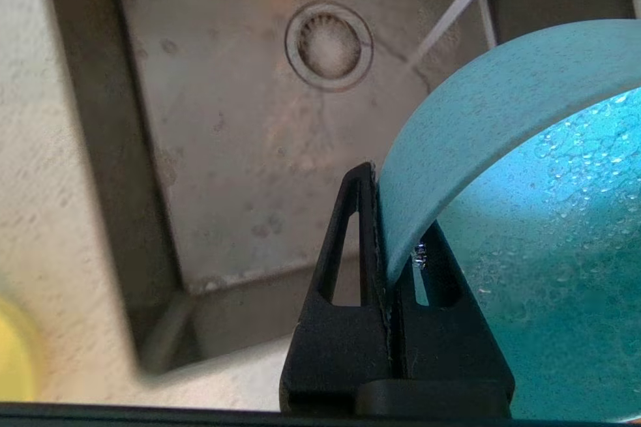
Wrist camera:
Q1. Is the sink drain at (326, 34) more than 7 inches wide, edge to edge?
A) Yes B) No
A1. B)

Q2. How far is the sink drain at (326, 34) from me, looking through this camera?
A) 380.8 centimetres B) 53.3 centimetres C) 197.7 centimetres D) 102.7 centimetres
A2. B)

